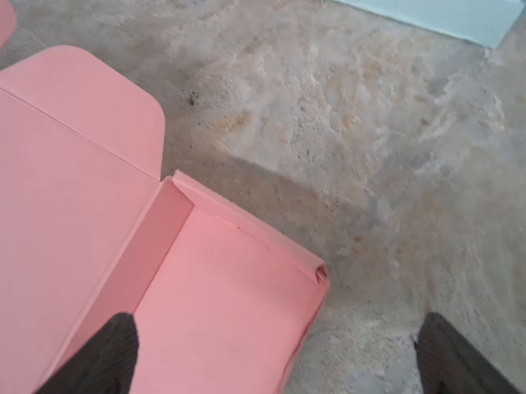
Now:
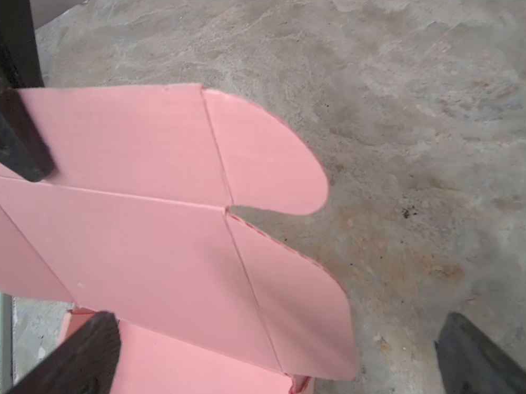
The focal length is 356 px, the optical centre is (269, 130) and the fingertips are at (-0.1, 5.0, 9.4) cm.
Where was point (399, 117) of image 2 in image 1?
[145, 32]
